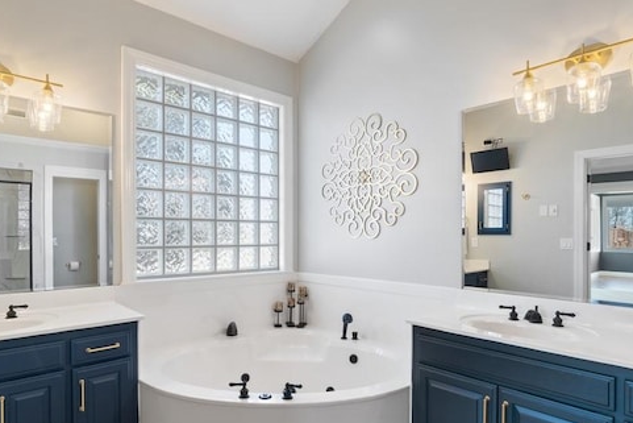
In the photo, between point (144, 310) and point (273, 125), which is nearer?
point (144, 310)

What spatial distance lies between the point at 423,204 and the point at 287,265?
1408mm

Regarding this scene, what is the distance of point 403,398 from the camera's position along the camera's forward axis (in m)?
2.24

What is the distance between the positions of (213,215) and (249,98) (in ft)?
3.39

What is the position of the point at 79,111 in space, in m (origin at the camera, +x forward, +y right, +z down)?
(2.62, -1.49, -0.63)

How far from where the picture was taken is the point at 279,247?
12.0 ft

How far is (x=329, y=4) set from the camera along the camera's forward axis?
3310 mm

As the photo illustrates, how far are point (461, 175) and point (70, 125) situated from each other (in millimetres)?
2460

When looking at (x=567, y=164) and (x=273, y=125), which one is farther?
(x=273, y=125)

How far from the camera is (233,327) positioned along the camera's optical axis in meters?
3.17

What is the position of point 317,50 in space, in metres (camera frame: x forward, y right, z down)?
(3.58, 0.01, -1.37)

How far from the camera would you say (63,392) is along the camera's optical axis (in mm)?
2047

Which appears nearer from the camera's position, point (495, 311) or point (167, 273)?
point (495, 311)

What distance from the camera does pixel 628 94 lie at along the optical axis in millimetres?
1981

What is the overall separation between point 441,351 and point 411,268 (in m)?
0.78

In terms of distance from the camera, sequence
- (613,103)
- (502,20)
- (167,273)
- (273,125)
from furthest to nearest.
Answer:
(273,125), (167,273), (502,20), (613,103)

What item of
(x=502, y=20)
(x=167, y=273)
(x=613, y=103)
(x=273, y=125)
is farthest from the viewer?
(x=273, y=125)

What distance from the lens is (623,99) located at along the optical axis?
2.00 meters

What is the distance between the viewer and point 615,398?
153cm

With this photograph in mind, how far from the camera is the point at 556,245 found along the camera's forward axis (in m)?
2.20

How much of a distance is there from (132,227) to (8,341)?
3.30ft

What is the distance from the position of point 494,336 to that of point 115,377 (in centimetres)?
199

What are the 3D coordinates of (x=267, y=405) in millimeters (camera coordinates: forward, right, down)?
(2029, -245, 975)
